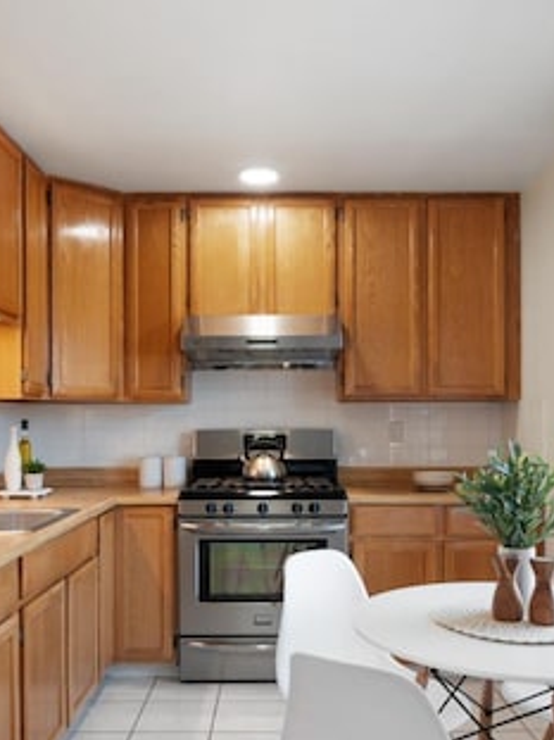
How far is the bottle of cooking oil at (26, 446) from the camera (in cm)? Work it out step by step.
Endpoints: (21, 419), (29, 472)
Actual span ≈ 27.6 cm
Apparent span = √((29 − 21)² + (472 − 419)²) = 54 px
Focal length ≈ 720 px
Distance from the camera = focal length × actual span ÷ apparent span = 720 × 27.6 ÷ 54 = 368.0 cm
